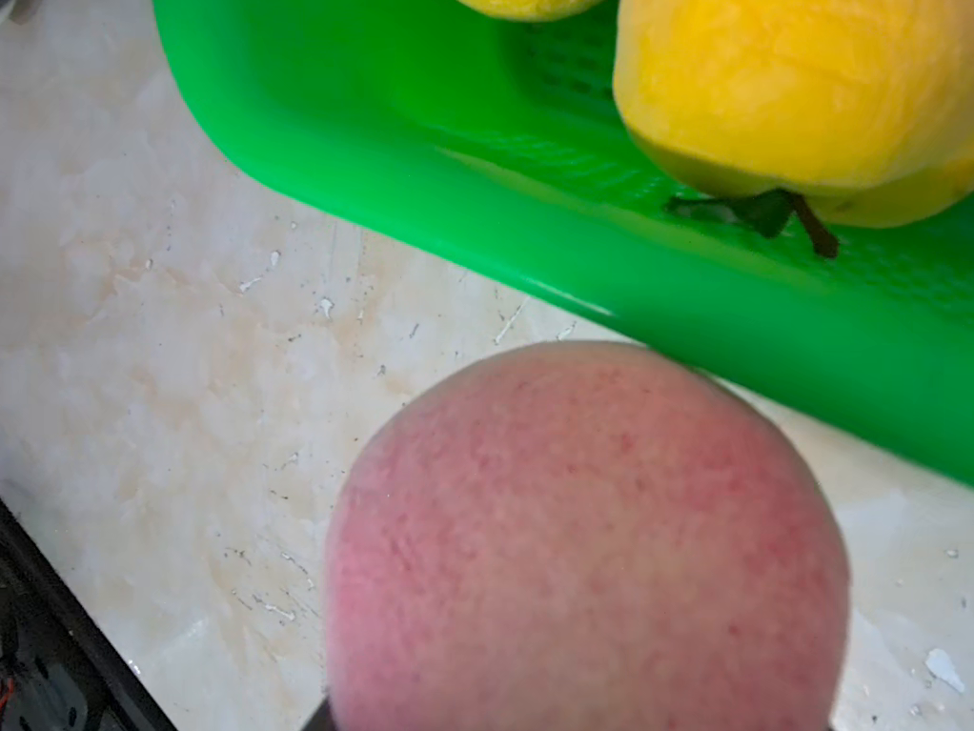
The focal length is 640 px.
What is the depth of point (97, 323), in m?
0.33
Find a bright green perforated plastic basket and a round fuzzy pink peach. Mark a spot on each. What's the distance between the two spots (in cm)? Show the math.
Bright green perforated plastic basket: at (949, 349), depth ≈ 8.5 cm
Round fuzzy pink peach: at (582, 585), depth ≈ 6.8 cm
Difference in the image plane ≈ 5.4 cm
Depth difference = 8.5 - 6.8 = 1.7 cm
Distance = √(difference in the image plane² + depth difference²) = √(5.4² + 1.7²) = 5.7 cm
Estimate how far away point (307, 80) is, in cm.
15.1
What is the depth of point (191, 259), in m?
0.30
